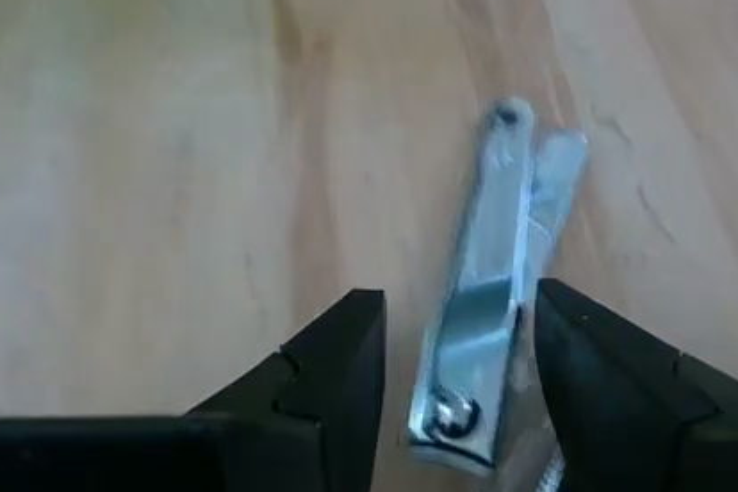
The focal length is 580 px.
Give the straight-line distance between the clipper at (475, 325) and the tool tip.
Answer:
0.8 centimeters
